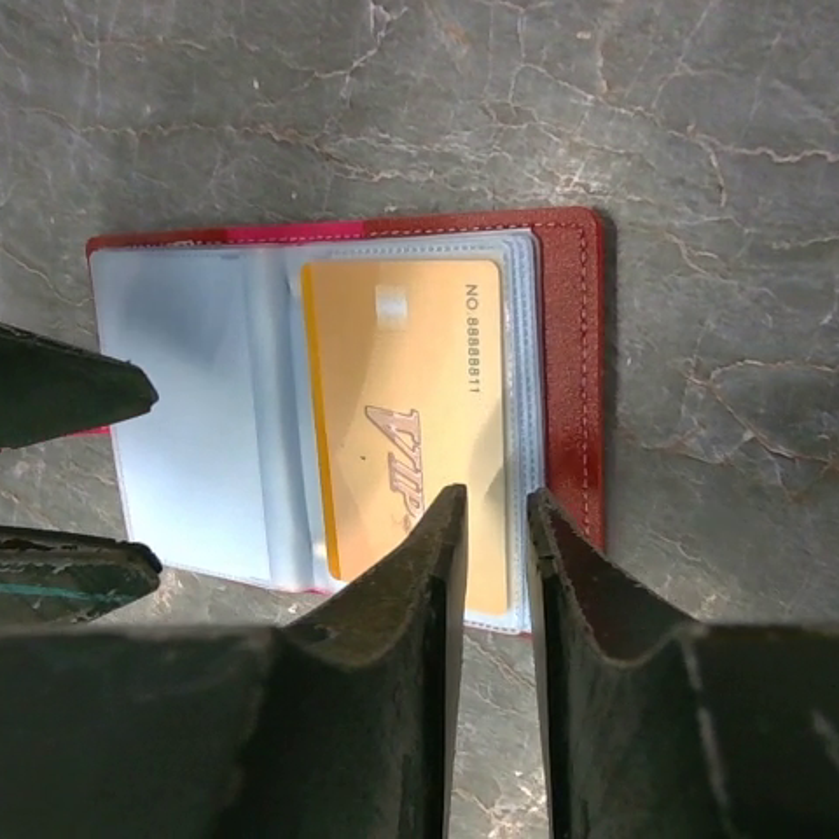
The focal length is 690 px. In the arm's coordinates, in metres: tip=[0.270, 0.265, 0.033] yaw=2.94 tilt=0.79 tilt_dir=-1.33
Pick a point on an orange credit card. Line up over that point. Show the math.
Orange credit card: at (404, 332)
Where the gripper would land: (513, 488)
Gap right in the image ≈ -0.026 m
Gap up in the image ≈ 0.037 m
Image right, in the arm's axes = (cos(yaw), sin(yaw)) = (cos(2.94), sin(2.94)) = (-0.980, 0.200)
Image up, in the arm's axes = (-sin(yaw), cos(yaw)) = (-0.200, -0.980)
Move = gap right * image right + gap up * image up = -0.026 * (-0.980, 0.200) + 0.037 * (-0.200, -0.980) = (0.018, -0.041) m
New position = tip + move = (0.270, 0.265) + (0.018, -0.041) = (0.288, 0.224) m
Length of the move = sqrt(0.018^2 + (-0.041)^2) = 0.045 m
Lined up before moving (within 0.02 m)? 0.045 >= 0.02, so no
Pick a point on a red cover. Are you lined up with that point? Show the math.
Red cover: at (567, 231)
Where the gripper would land: (513, 488)
Gap right in the image ≈ 0.012 m
Gap up in the image ≈ 0.058 m
Image right, in the arm's axes = (cos(yaw), sin(yaw)) = (cos(2.94), sin(2.94)) = (-0.980, 0.200)
Image up, in the arm's axes = (-sin(yaw), cos(yaw)) = (-0.200, -0.980)
Move = gap right * image right + gap up * image up = 0.012 * (-0.980, 0.200) + 0.058 * (-0.200, -0.980) = (-0.023, -0.054) m
New position = tip + move = (0.270, 0.265) + (-0.023, -0.054) = (0.247, 0.211) m
Length of the move = sqrt((-0.023)^2 + (-0.054)^2) = 0.059 m
Lined up (within 0.02 m)? 0.059 >= 0.02, so no
